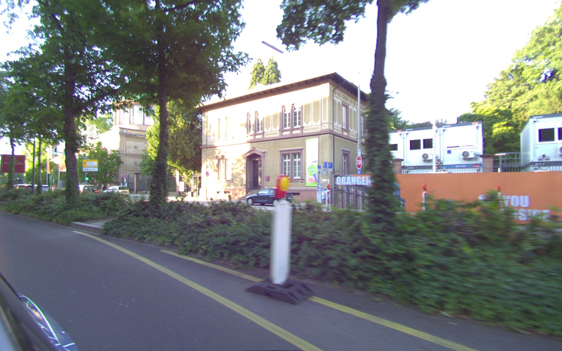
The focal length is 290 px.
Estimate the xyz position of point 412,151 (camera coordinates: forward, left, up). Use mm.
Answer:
(21894, -10208, 1700)

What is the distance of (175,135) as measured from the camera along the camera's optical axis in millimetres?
32695

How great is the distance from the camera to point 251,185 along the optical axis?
1185 inches

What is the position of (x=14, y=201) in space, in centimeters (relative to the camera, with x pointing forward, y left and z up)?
(1631, 1464, -148)

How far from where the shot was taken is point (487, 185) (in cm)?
1176

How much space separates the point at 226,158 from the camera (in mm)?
31414

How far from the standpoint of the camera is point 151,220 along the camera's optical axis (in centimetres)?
767

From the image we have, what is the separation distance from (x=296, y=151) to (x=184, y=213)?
722 inches

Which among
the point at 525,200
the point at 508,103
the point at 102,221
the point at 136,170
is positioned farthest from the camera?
the point at 136,170

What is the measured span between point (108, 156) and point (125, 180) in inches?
418

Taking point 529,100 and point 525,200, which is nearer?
point 525,200

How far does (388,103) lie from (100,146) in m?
51.9

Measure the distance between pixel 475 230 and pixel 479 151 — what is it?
18.5m

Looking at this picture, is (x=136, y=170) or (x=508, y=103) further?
(x=136, y=170)

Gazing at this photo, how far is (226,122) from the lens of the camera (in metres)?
32.0

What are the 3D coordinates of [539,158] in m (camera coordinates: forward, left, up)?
(17.70, -15.91, 0.91)

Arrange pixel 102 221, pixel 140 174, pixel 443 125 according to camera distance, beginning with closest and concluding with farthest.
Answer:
pixel 102 221 < pixel 140 174 < pixel 443 125

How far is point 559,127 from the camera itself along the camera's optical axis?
17.3 m

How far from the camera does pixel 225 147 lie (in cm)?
3173

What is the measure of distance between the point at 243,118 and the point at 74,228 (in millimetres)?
22037

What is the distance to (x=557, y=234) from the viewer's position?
3.72 m

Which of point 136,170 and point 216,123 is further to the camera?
point 136,170

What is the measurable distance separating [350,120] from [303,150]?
19.9 ft
